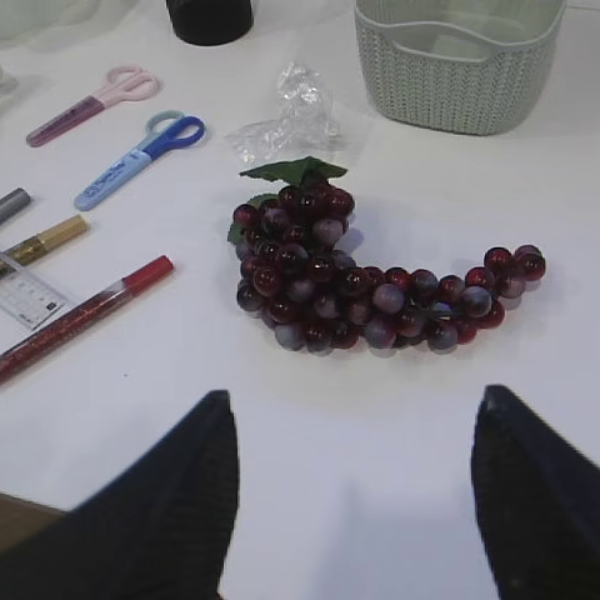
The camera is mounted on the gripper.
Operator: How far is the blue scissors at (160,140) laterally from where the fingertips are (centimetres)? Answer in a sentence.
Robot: In the left-right direction, the blue scissors at (160,140) is displaced from the claw by 14.7 cm left.
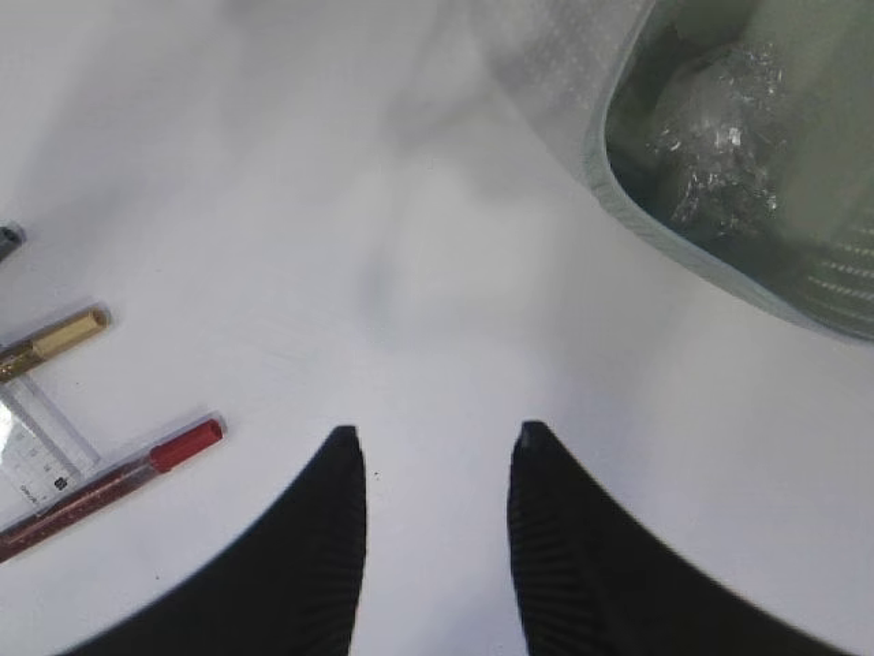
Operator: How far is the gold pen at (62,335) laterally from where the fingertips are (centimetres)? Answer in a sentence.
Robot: In the left-right direction, the gold pen at (62,335) is displaced from the claw by 17.7 cm left.
